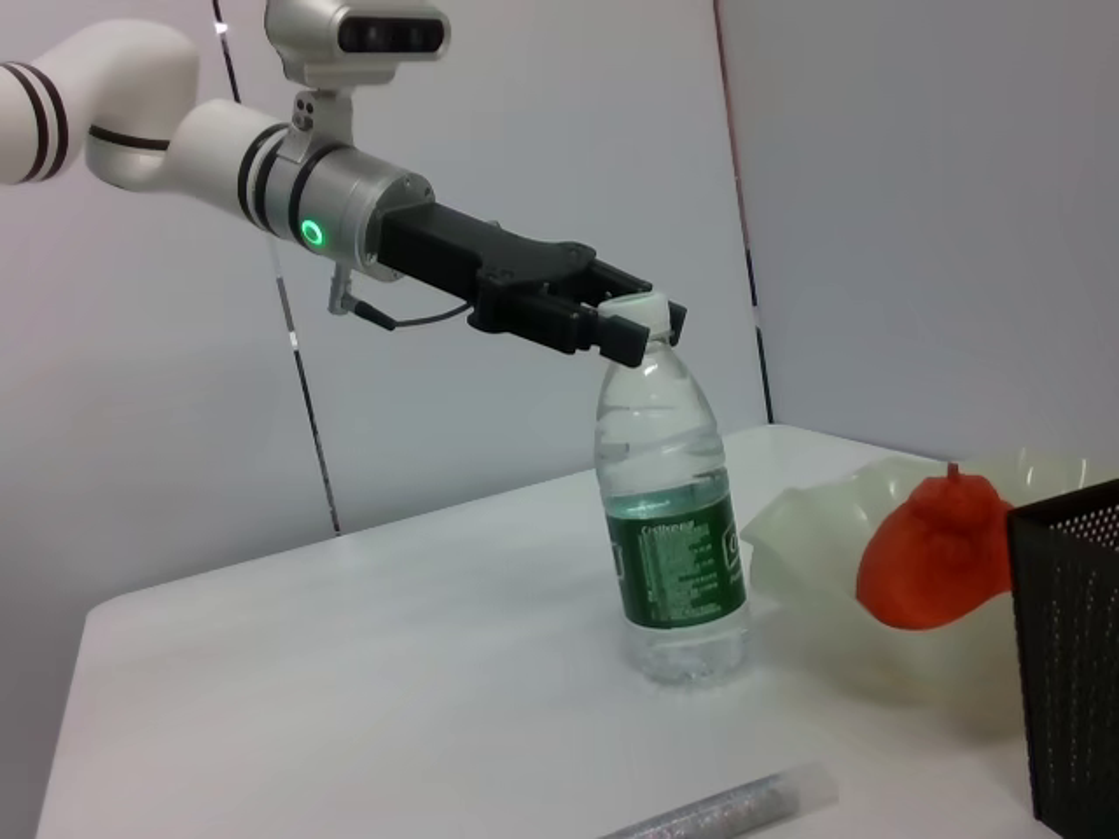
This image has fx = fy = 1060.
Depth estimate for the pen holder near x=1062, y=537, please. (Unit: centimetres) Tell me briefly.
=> Along the camera's viewing axis, the pen holder near x=1062, y=537 is 31.0 cm out.
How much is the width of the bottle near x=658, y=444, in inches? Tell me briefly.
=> A grasp on the bottle near x=658, y=444 requires a jaw opening of about 2.3 in.
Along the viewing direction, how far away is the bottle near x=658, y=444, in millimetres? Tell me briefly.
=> From the viewpoint of this photo, the bottle near x=658, y=444 is 477 mm away.
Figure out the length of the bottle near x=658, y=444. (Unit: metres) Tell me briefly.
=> End to end, the bottle near x=658, y=444 spans about 0.182 m.
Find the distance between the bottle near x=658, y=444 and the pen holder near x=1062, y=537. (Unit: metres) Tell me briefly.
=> Between the bottle near x=658, y=444 and the pen holder near x=1062, y=537, the distance is 0.197 m.
